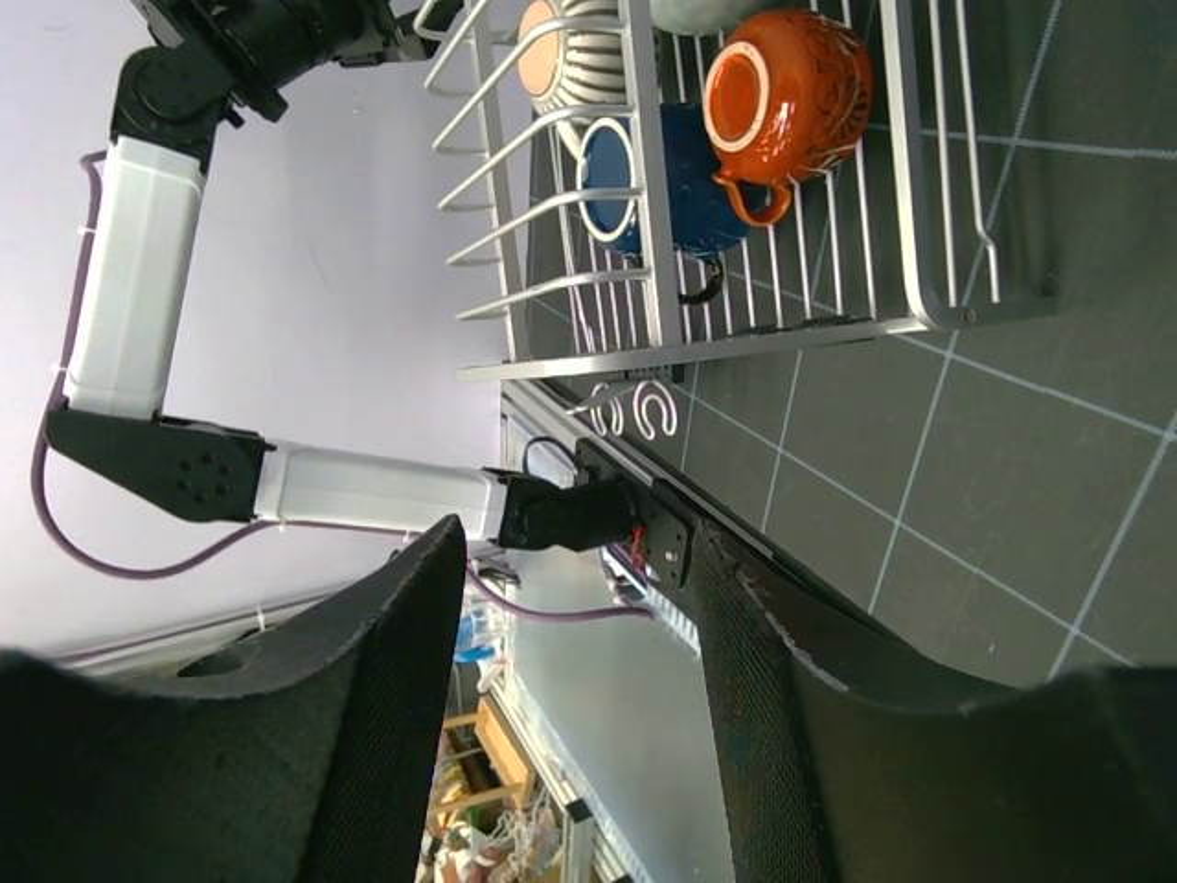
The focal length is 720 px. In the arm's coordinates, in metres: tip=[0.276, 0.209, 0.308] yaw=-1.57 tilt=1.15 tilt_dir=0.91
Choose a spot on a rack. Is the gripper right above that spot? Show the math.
Rack: at (865, 262)
Going straight down, the gripper lands: right of the image
Offset right in the image ≈ -0.178 m
Offset up in the image ≈ 0.046 m
Image right, in the arm's axes = (cos(yaw), sin(yaw)) = (cos(-1.57), sin(-1.57)) = (0.001, -1.000)
Image up, in the arm's axes = (-sin(yaw), cos(yaw)) = (1.000, 0.001)
Move = offset right × image right + offset up × image up = -0.178 × (0.001, -1.000) + 0.046 × (1.000, 0.001) = (0.046, 0.178) m
Target = tip + move = (0.276, 0.209) + (0.046, 0.178) = (0.322, 0.387) m
Length of the move = √(0.046² + 0.178²) = 0.184 m
Lined up (within 0.02 m)? 0.184 ≥ 0.02, so no
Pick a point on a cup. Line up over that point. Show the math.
Cup: at (786, 92)
Going straight down, the gripper lands: right of the image
Offset right in the image ≈ -0.156 m
Offset up in the image ≈ 0.126 m
Image right, in the arm's axes = (cos(yaw), sin(yaw)) = (cos(-1.57), sin(-1.57)) = (0.001, -1.000)
Image up, in the arm's axes = (-sin(yaw), cos(yaw)) = (1.000, 0.001)
Move = offset right × image right + offset up × image up = -0.156 × (0.001, -1.000) + 0.126 × (1.000, 0.001) = (0.126, 0.156) m
Target = tip + move = (0.276, 0.209) + (0.126, 0.156) = (0.402, 0.365) m
Length of the move = √(0.126² + 0.156²) = 0.201 m
Lined up before moving (within 0.02 m)? 0.201 ≥ 0.02, so no
